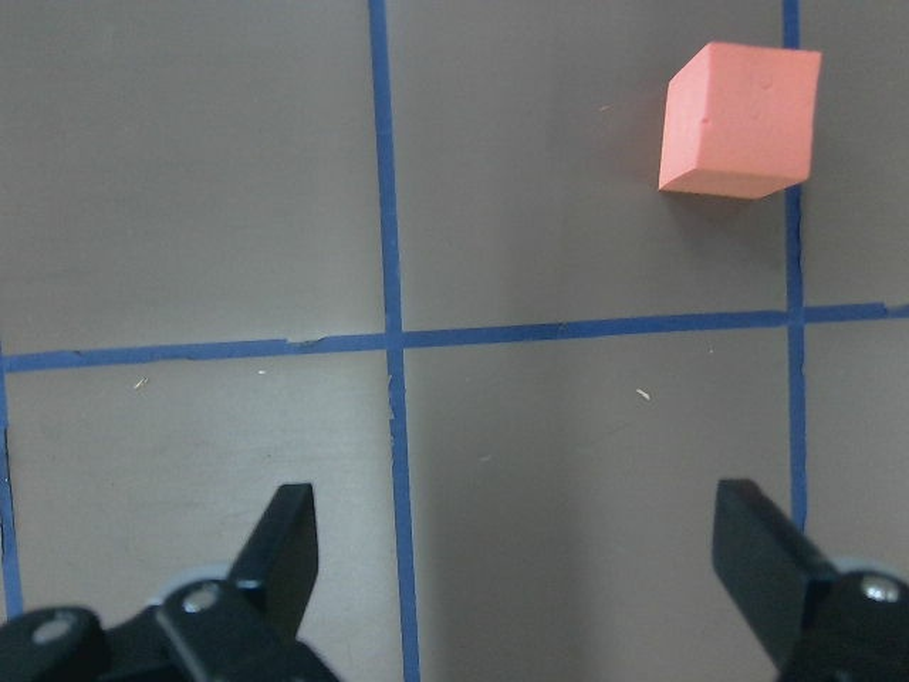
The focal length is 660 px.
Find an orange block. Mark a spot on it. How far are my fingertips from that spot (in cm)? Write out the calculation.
Where the fingertips would meet: at (513, 499), depth ≈ 15.9 cm
Orange block: at (740, 103), depth ≈ 33.1 cm
Ahead = object depth - fingertip depth = 33.1 - 15.9 = 17.2 cm
Right of the fingertips ≈ 12.6 cm
Down from the fingertips ≈ -15.6 cm
Total distance = √(ahead² + right² + down²) = √(17.2² + 12.6² + (-15.6)²) = 26.4 cm
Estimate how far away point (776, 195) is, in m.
0.392
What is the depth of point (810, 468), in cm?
40.0
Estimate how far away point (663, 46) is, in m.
0.388
